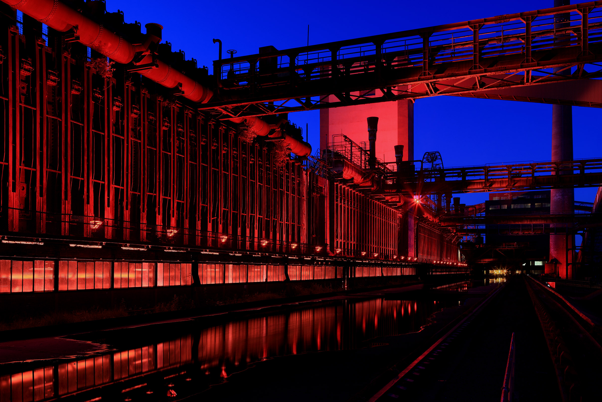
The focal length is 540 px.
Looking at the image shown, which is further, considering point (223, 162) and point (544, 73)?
point (223, 162)

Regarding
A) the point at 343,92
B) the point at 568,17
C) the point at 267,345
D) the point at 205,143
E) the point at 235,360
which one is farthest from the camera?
the point at 568,17

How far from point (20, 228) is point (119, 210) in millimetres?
5514

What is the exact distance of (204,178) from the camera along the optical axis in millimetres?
31609

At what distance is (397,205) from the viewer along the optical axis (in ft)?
245

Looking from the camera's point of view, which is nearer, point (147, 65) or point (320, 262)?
point (147, 65)

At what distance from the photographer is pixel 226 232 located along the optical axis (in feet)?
110

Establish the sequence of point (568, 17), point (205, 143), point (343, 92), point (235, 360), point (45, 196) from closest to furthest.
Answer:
point (235, 360), point (45, 196), point (343, 92), point (205, 143), point (568, 17)

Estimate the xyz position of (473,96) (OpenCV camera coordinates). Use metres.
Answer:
(10.95, -6.63, 33.97)

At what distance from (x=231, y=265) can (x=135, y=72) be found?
13562mm

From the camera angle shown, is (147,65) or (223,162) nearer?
(147,65)

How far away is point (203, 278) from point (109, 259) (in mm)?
8196

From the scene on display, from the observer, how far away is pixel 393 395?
8.86m

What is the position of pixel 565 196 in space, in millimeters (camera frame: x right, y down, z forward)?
(38226, -598, 77562)

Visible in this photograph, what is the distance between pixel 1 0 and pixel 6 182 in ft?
20.3

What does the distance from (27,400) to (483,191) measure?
42.7m

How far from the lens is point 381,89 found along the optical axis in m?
25.5

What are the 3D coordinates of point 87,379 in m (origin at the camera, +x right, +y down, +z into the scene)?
(-4.13, 3.45, 10.38)

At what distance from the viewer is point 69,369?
37.4 ft

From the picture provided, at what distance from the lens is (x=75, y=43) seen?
74.2ft

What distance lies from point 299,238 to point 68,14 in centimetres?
2841

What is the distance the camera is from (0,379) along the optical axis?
33.9 ft

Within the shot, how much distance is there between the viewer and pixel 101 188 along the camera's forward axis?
23.5 metres
